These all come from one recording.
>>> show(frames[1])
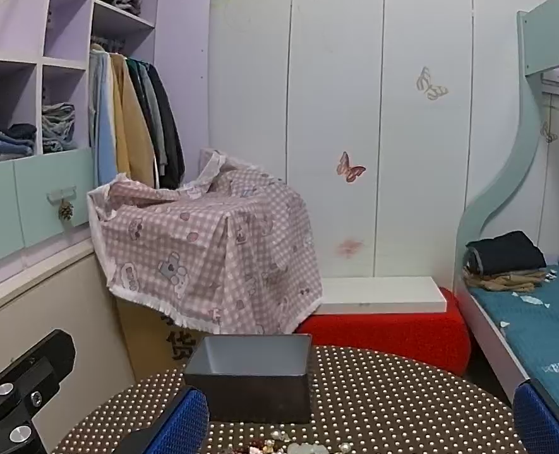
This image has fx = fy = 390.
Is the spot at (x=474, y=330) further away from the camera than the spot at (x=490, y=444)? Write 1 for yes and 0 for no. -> 1
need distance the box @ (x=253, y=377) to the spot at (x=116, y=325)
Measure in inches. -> around 37.3 in
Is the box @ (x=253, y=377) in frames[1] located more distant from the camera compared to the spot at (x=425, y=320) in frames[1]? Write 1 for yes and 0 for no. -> 0
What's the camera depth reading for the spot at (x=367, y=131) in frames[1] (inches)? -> around 64.6 in
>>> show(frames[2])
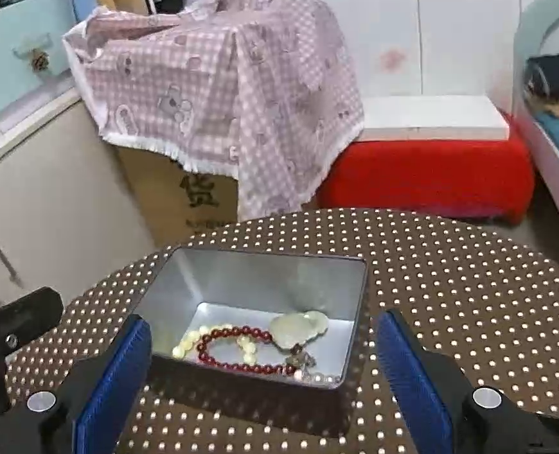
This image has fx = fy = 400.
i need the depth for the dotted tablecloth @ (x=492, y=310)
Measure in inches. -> around 10.6 in
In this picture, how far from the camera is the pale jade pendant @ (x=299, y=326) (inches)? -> around 11.1 in
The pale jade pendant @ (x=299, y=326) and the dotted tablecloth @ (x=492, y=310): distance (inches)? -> around 5.9 in
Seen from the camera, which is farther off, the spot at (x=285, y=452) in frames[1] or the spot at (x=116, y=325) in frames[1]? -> the spot at (x=116, y=325) in frames[1]
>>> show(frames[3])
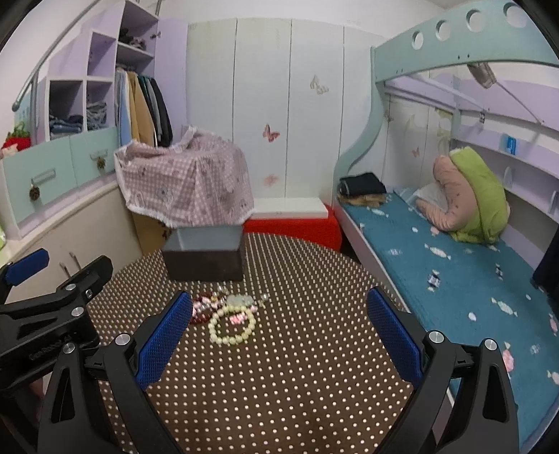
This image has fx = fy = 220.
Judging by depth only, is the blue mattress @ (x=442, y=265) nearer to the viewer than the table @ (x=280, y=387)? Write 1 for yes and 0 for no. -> 0
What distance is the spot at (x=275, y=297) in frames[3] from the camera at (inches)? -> around 13.8 in
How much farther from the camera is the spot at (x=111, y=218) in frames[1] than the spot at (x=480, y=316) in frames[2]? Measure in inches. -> 33.8 in
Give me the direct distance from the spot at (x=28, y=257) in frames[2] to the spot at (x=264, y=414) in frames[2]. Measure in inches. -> around 30.0 in
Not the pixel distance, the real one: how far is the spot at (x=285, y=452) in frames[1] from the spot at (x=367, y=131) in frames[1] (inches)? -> around 58.5 in
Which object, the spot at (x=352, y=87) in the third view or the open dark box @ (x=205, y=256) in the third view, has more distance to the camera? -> the spot at (x=352, y=87) in the third view
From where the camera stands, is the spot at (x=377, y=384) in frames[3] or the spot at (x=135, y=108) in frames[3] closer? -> the spot at (x=377, y=384) in frames[3]
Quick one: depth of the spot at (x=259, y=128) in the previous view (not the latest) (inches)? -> around 31.4 in
